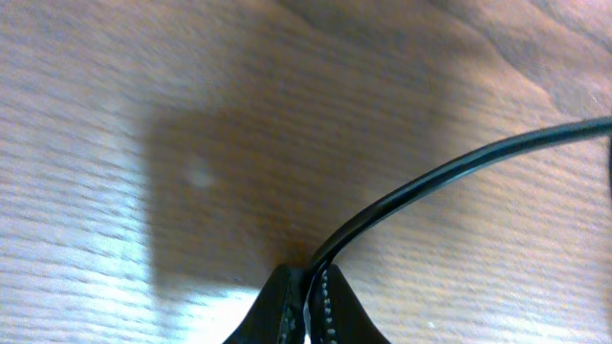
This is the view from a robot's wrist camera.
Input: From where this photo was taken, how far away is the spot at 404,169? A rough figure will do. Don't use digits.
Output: Ten centimetres.
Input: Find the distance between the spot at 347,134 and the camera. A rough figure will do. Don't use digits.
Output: Nine centimetres.
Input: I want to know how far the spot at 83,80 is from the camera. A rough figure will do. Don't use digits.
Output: Seven centimetres.
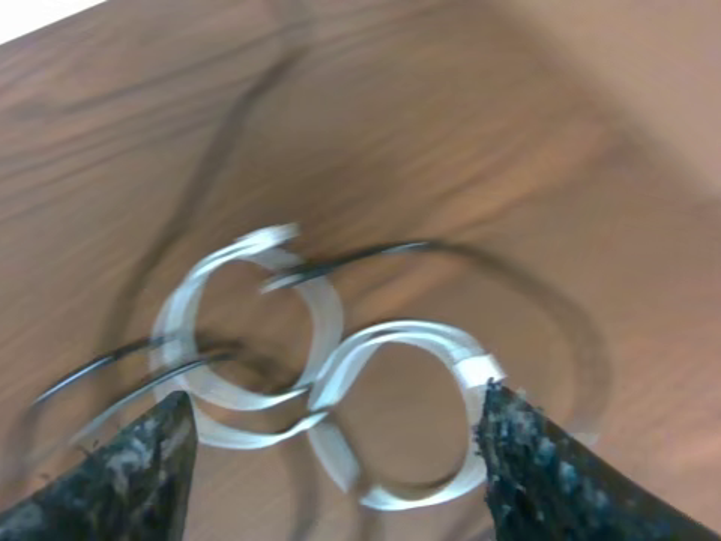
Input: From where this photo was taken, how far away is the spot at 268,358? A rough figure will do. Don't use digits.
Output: Thirty centimetres.
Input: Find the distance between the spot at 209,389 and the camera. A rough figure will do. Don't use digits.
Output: Twenty-nine centimetres.
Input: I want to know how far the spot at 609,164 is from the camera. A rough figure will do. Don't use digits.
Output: Thirty-eight centimetres.
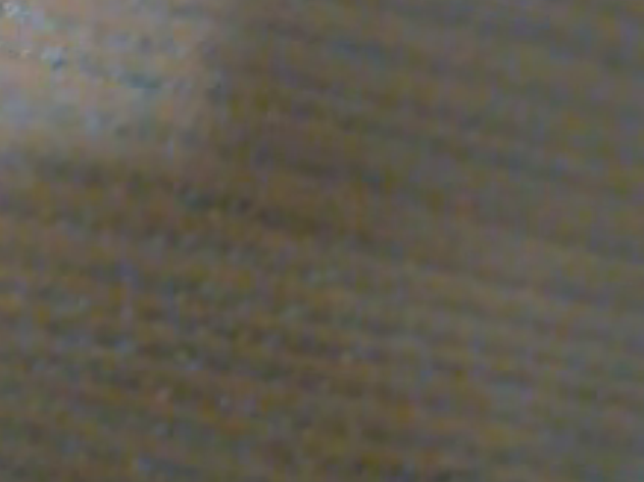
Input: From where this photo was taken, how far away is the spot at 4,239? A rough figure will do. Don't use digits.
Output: Nine centimetres.
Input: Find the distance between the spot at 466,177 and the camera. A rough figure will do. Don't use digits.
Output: Nine centimetres.
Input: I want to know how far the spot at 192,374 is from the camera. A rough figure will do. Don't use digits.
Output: Nine centimetres.
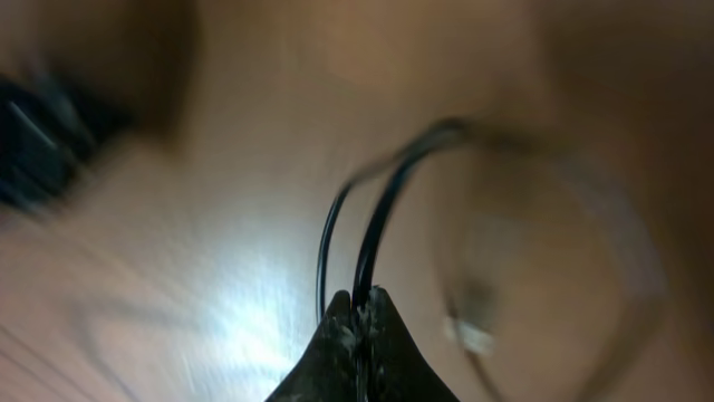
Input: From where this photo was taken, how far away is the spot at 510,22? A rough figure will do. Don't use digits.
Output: Twenty centimetres.
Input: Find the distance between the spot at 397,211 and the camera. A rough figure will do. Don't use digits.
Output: Twenty-one centimetres.
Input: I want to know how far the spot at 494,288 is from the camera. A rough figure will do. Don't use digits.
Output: Twenty-one centimetres.
